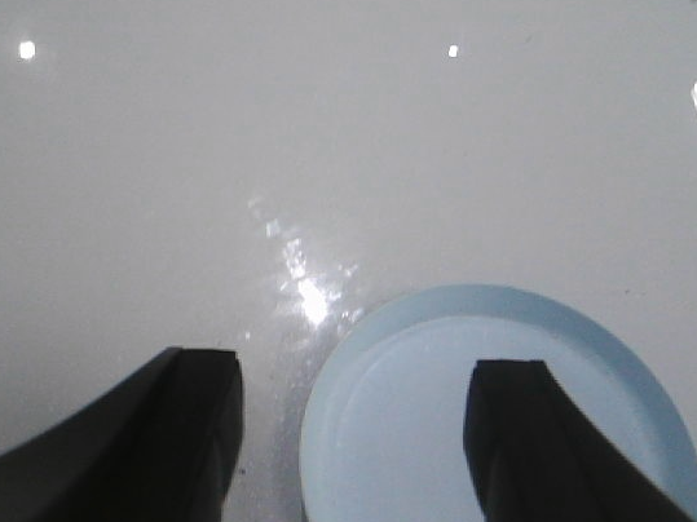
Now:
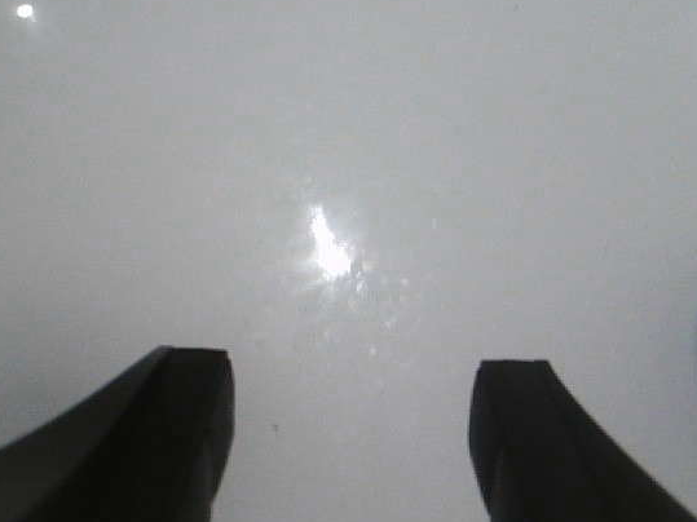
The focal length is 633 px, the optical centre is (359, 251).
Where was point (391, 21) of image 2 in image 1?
[403, 40]
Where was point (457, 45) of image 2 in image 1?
[471, 69]
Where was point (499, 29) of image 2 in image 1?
[516, 57]
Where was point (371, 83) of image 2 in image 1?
[379, 99]
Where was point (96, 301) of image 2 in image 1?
[49, 304]
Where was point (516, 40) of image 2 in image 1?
[534, 69]
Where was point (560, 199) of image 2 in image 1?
[578, 233]
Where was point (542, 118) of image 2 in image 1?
[560, 148]
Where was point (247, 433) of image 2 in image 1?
hidden
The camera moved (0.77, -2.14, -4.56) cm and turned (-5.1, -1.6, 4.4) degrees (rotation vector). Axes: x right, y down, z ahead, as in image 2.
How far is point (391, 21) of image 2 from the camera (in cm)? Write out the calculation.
Match in image 1: (403, 40)
Lens distortion: small
Corrected for the turn = (403, 40) rotated by (5.1, 1.6, -4.4) degrees = (403, -29)
Disparity in y = -29 - 21 = -50 px
Pixels from centre = -29 - 251 = -280 px
Depth = (focal length * move down - pixels from centre * move ahead) / disparity = (633 * (-2.14) - (-280) * (-4.56)) / (-50) = (-1354.62 - 1276.8) / (-50) = -2631.42 / (-50) = 52.6 cm
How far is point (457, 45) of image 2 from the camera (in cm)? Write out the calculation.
Match in image 1: (471, 69)
Lens distortion: small
Corrected for the turn = (471, 69) rotated by (5.1, 1.6, -4.4) degrees = (476, -4)
Disparity in y = -4 - 45 = -49 px
Pixels from centre = -4 - 251 = -255 px
Depth = (focal length * move down - pixels from centre * move ahead) / disparity = (633 * (-2.14) - (-255) * (-4.56)) / (-49) = (-1354.62 - 1162.8) / (-49) = -2517.42 / (-49) = 51.4 cm
